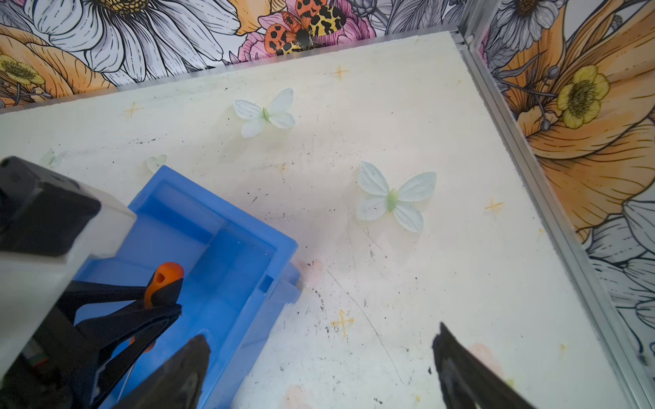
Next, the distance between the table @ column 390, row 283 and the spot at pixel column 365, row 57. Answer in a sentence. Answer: The 3D distance between the table @ column 390, row 283 and the spot at pixel column 365, row 57 comes to 36.1 cm.
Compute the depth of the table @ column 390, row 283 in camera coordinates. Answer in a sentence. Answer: The table @ column 390, row 283 appears at a camera distance of 26.8 cm.
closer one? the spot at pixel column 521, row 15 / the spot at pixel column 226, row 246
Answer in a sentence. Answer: Measured from the camera, the closer of the spot at pixel column 521, row 15 and the spot at pixel column 226, row 246 is the spot at pixel column 226, row 246.
